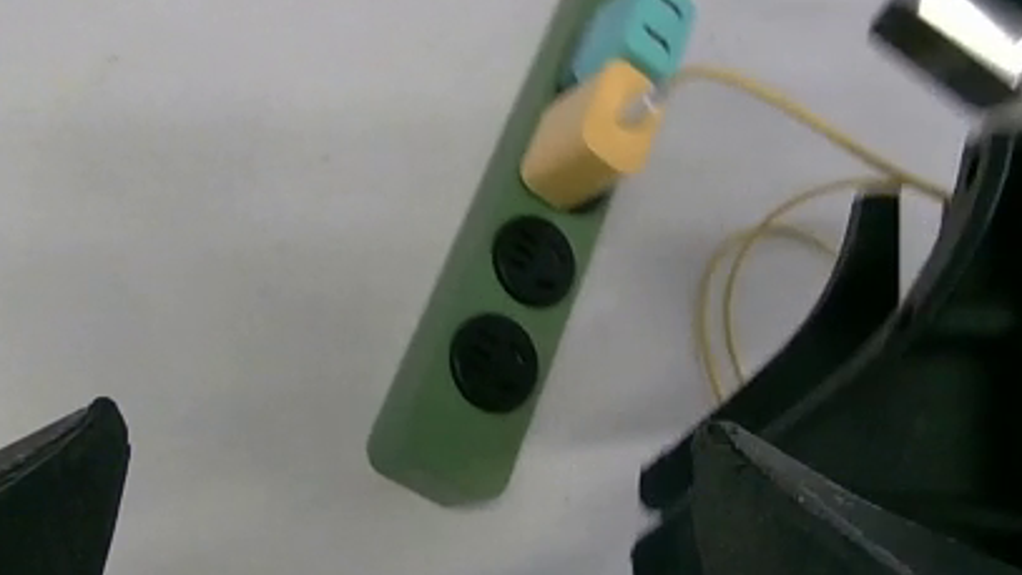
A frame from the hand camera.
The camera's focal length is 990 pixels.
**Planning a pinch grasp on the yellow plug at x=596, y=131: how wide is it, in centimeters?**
roughly 5.6 cm

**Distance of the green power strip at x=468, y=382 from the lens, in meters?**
roughly 0.347 m

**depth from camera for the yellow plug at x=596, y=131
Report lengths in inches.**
roughly 13.6 in

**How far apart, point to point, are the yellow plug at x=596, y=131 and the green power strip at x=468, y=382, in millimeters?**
roughly 99 mm

